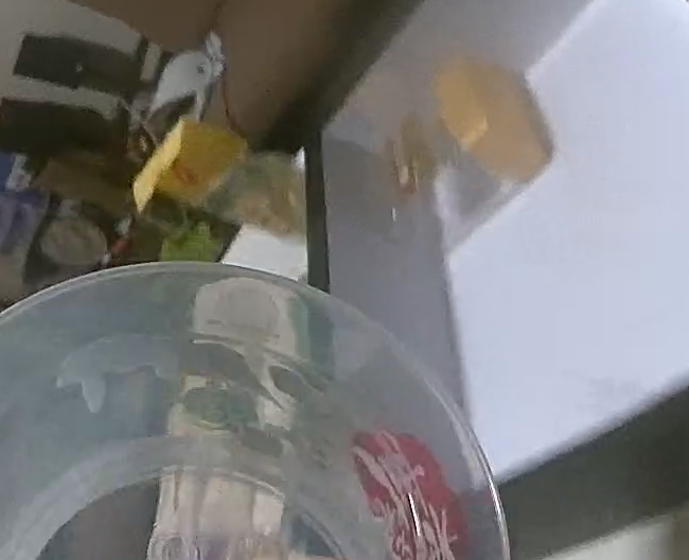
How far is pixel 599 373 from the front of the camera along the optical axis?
1.110ft

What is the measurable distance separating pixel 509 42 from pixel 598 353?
21.0 centimetres

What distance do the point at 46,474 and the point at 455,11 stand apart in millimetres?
387

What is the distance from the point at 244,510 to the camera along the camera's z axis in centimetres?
9.7

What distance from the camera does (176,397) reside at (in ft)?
0.323

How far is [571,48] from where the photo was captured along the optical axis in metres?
0.416

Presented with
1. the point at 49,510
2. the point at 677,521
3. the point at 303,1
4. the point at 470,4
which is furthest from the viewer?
the point at 303,1

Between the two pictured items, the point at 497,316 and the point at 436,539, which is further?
the point at 497,316

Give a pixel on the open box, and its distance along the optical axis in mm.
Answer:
[672, 249], 317 mm

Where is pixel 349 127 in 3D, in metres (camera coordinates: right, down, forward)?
(0.006, -0.111, 0.479)

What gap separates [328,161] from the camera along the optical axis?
19.39 inches

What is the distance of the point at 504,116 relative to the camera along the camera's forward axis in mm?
417

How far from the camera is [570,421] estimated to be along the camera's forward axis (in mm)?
345

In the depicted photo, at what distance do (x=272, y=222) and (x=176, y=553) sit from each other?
531mm

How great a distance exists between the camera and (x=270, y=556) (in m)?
0.094

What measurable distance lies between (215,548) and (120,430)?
24 millimetres

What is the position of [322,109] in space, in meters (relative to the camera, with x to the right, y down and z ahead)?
(-0.012, -0.126, 0.482)

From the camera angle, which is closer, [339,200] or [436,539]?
[436,539]
